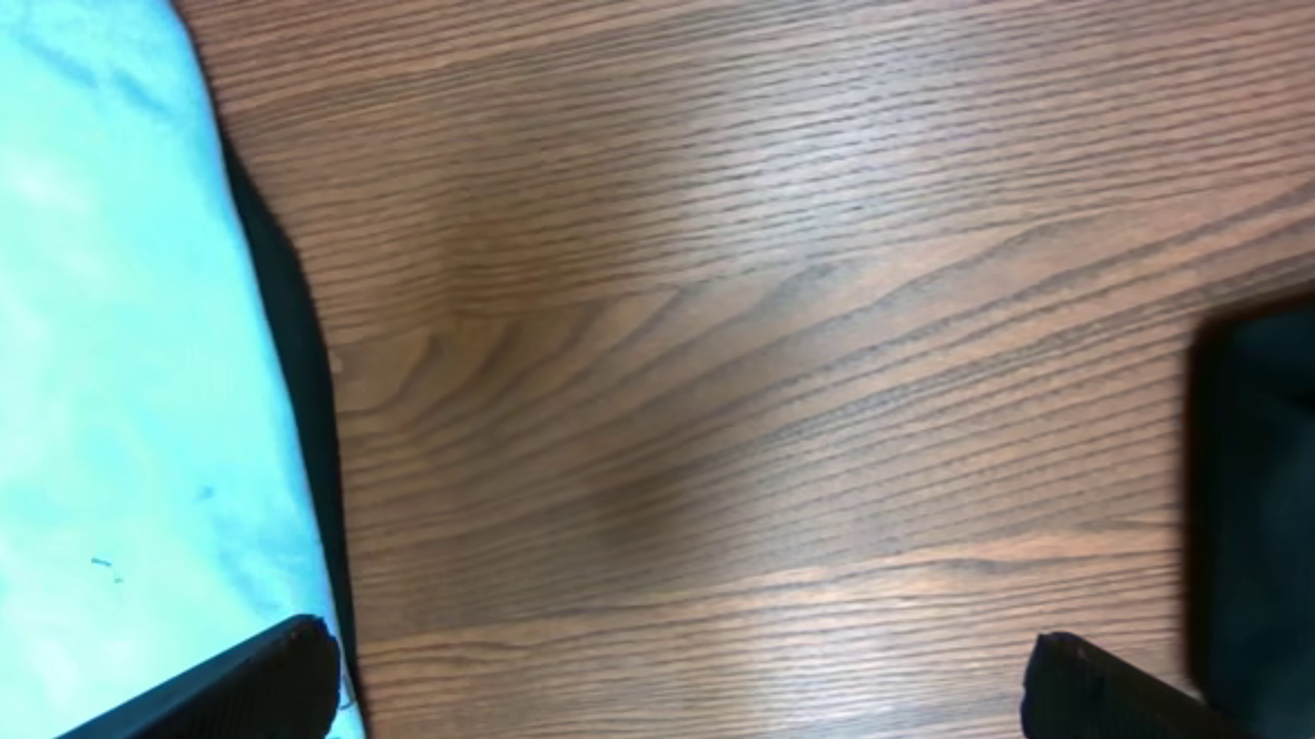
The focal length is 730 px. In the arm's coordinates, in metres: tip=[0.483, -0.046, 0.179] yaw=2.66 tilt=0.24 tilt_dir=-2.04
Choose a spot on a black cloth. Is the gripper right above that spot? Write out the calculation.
Black cloth: at (1293, 366)
Spot straight below the gripper: (683, 386)
Gap right in the image ≈ 0.228 m
Gap up in the image ≈ 0.012 m
Image right, in the arm's axes = (cos(yaw), sin(yaw)) = (cos(2.66), sin(2.66)) = (-0.886, 0.463)
Image up, in the arm's axes = (-sin(yaw), cos(yaw)) = (-0.463, -0.886)
Move = gap right * image right + gap up * image up = 0.228 * (-0.886, 0.463) + 0.012 * (-0.463, -0.886) = (-0.208, 0.095) m
Target = tip + move = (0.483, -0.046) + (-0.208, 0.095) = (0.275, 0.049) m
Distance to move = sqrt((-0.208)^2 + 0.095^2) = 0.229 m
Lined up (within 0.02 m)? 0.229 >= 0.02, so no
